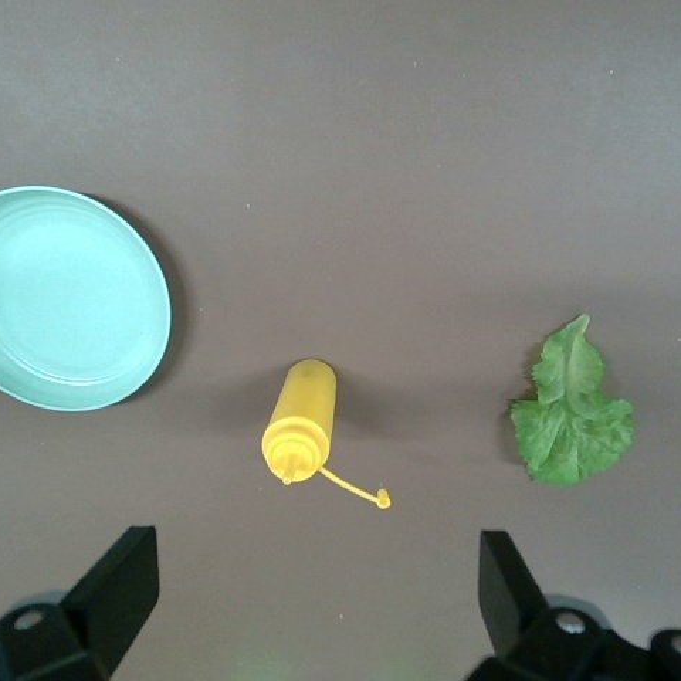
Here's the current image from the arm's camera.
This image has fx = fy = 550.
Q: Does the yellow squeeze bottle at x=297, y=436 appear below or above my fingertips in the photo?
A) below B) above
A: B) above
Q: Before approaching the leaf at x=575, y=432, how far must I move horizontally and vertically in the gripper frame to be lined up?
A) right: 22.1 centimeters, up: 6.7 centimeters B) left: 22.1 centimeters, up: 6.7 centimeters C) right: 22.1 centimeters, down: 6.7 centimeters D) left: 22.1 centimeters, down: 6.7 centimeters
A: C) right: 22.1 centimeters, down: 6.7 centimeters
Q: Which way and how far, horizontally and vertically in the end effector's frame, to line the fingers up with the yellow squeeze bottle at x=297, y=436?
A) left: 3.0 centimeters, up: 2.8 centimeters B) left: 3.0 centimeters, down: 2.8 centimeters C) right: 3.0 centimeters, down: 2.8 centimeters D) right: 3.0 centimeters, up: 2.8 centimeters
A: B) left: 3.0 centimeters, down: 2.8 centimeters
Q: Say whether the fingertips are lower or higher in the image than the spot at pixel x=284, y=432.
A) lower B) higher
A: A) lower
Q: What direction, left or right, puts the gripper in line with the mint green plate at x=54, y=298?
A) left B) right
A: A) left
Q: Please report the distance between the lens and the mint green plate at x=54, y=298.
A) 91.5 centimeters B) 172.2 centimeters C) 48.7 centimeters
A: C) 48.7 centimeters
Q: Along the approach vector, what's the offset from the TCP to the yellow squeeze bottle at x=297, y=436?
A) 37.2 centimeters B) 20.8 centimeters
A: B) 20.8 centimeters
